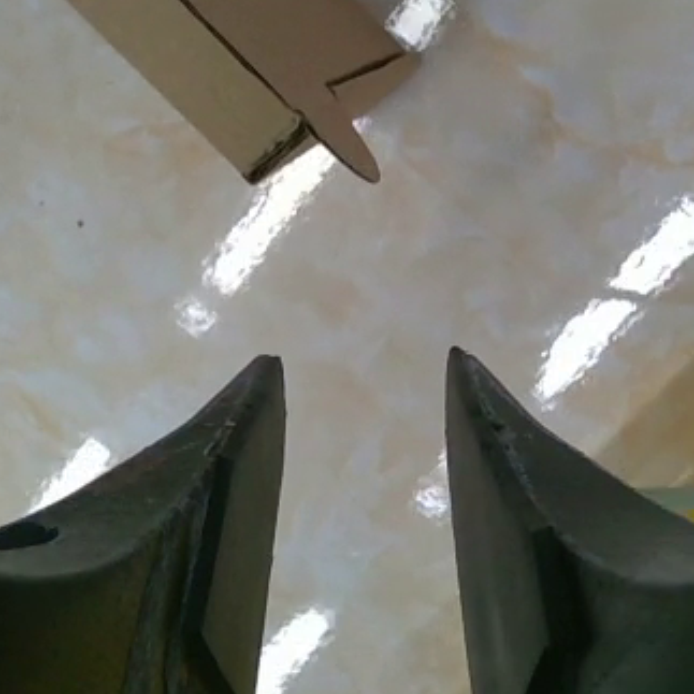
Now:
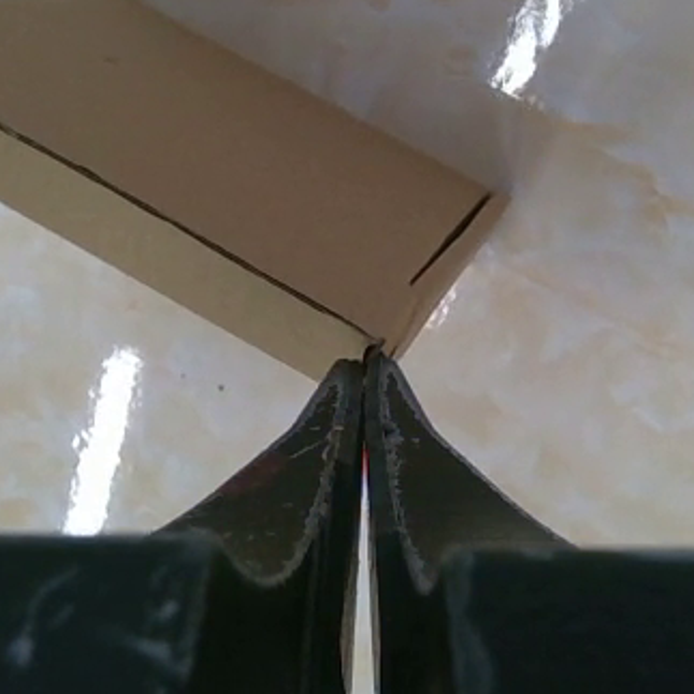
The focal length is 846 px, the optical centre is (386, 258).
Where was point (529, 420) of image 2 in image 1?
[384, 310]
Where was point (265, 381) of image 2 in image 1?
[130, 226]
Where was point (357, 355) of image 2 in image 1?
moved
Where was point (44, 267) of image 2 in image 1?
out of view
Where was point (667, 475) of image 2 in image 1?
hidden
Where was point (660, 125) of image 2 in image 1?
[570, 58]
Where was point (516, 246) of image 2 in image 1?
[415, 140]
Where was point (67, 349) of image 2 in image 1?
out of view
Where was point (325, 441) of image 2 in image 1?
on the gripper
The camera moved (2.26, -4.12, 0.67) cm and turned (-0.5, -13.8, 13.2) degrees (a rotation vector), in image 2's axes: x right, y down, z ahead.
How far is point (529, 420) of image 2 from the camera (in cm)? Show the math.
Match in image 1: (384, 310)
Lens distortion: small
Corrected for the turn = (384, 310) rotated by (0.5, 13.8, -13.2) degrees = (601, 279)
Parallax in y = 279 - 420 = -141 px
Pixels from centre = 279 - 258 = 21 px
Depth = (focal length * move down - pixels from centre * move ahead) / parallax = (846 * (-4.12) - 21 * 0.67) / (-141) = (-3485.52 - 14.07) / (-141) = -3499.59 / (-141) = 24.8 cm
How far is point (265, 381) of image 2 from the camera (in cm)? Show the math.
Match in image 1: (130, 226)
Lens distortion: small
Corrected for the turn = (130, 226) rotated by (0.5, 13.8, -13.2) degrees = (338, 254)
Parallax in y = 254 - 381 = -127 px
Pixels from centre = 254 - 258 = -4 px
Depth = (focal length * move down - pixels from centre * move ahead) / parallax = (846 * (-4.12) - (-4) * 0.67) / (-127) = (-3485.52 - (-2.68)) / (-127) = -3482.84 / (-127) = 27.4 cm
